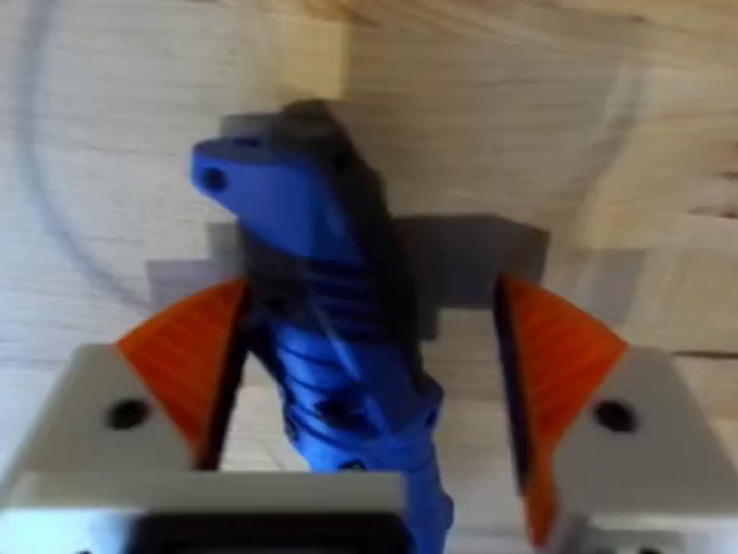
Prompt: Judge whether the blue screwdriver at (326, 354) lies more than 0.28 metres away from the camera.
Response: No.

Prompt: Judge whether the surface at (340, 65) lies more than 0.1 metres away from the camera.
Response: Yes.

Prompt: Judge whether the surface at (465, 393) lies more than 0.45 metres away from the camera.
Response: No.

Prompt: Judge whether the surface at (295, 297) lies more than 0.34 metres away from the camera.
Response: No.

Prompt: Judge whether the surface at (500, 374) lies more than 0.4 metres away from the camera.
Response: No.

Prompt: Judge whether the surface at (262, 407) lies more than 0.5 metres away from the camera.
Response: No.

